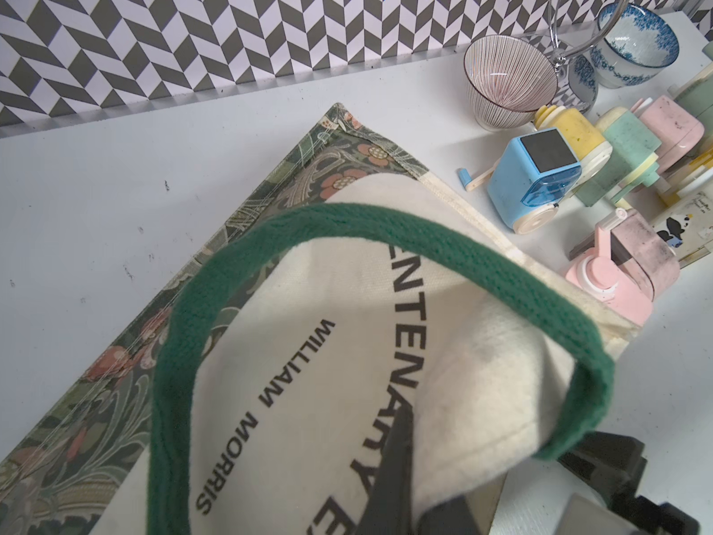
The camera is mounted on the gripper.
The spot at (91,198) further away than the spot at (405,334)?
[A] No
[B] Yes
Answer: B
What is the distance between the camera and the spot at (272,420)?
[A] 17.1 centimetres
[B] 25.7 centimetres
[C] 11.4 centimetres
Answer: C
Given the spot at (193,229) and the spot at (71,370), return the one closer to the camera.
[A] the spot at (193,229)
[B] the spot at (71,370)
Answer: B
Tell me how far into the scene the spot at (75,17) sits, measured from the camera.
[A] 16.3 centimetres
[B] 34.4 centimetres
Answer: B
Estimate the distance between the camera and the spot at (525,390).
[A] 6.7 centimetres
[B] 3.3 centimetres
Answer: A
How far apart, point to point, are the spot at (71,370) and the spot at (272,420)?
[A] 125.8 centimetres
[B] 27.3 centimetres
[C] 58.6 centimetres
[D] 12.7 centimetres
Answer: B
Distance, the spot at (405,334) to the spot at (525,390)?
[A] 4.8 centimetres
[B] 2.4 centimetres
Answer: A
